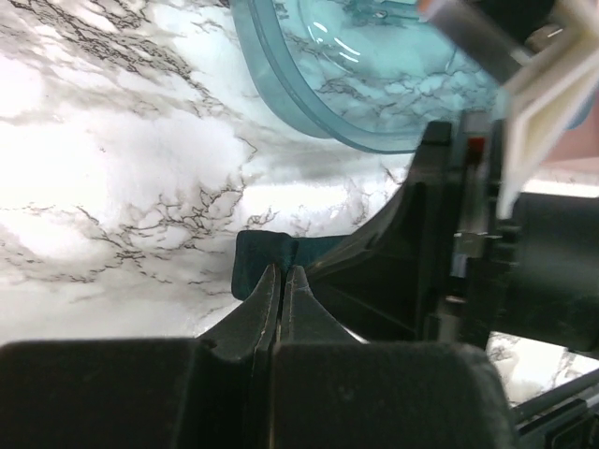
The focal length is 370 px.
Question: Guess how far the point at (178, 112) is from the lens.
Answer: 22.2 cm

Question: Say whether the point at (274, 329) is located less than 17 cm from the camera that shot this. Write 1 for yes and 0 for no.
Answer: 1

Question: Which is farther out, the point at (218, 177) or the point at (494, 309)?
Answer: the point at (218, 177)

